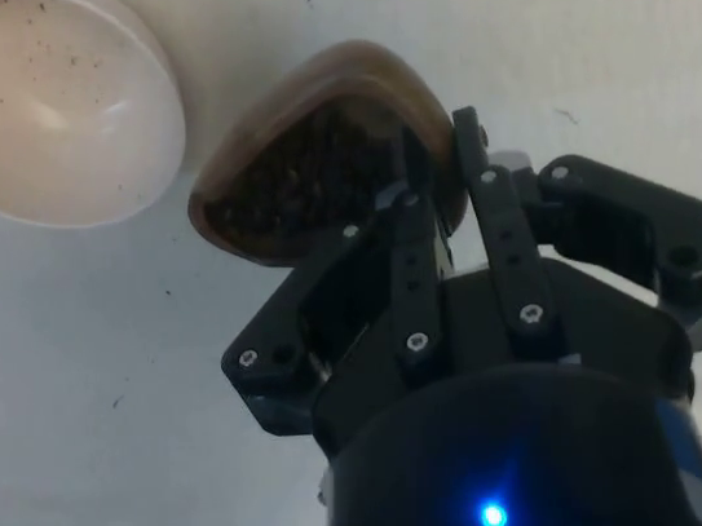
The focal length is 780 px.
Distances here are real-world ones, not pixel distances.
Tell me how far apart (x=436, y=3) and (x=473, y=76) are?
0.143 feet

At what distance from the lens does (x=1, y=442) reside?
576mm

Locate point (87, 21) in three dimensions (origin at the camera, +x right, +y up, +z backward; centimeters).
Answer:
(-12.0, 11.0, -36.0)

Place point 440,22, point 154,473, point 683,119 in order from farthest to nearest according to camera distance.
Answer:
point 154,473
point 683,119
point 440,22

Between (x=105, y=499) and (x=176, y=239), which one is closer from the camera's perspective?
(x=176, y=239)

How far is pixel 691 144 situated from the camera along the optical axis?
422 mm

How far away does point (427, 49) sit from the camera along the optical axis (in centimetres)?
38.1

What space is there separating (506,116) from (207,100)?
0.501ft

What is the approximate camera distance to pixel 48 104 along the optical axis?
0.385 meters

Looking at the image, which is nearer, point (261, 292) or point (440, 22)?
point (440, 22)

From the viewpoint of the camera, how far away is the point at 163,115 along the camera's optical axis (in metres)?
0.359

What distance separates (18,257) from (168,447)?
19.9cm

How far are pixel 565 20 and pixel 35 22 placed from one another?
9.64 inches

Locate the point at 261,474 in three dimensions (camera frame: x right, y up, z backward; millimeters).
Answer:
(-70, -165, -615)

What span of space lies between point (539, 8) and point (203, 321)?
0.895 feet

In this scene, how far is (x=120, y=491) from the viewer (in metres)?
0.623

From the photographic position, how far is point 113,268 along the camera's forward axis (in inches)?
18.40

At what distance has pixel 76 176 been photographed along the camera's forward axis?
0.386 metres

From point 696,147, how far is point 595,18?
102 mm

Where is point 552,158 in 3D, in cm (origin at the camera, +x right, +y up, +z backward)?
(10.9, 5.6, -42.5)

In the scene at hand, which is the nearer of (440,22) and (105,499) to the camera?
(440,22)

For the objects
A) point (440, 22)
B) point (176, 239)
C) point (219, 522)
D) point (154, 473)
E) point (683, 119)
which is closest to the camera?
point (440, 22)

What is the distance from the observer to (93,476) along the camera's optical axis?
0.607 m
